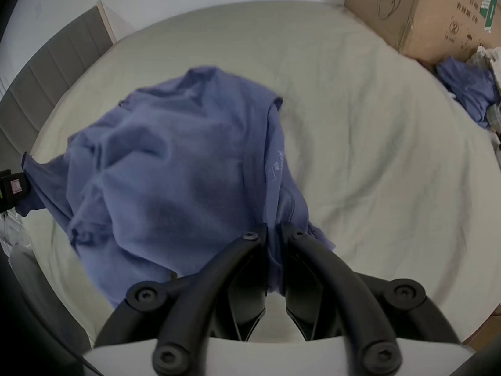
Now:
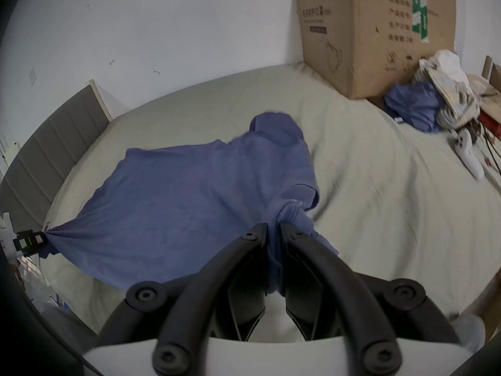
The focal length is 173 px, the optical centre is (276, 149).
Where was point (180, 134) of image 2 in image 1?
[183, 48]
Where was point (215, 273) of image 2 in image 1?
on the gripper
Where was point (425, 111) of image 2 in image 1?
[479, 98]
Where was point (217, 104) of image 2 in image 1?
[235, 22]
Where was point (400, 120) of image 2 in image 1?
[454, 96]
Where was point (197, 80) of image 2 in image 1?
[218, 2]
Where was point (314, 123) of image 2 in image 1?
[359, 61]
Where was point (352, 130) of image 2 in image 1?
[405, 84]
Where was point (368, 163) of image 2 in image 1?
[425, 129]
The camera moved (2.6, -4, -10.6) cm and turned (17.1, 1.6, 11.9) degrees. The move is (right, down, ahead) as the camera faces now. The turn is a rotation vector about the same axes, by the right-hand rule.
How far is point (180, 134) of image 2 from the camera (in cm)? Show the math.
Same point in image 1: (183, 48)
Lens distortion: too large to triangulate
Estimated depth: about 49.7 cm
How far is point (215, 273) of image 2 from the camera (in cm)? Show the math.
Same point in image 1: it moves with the camera, so can't triangulate
Estimated depth: about 5.5 cm
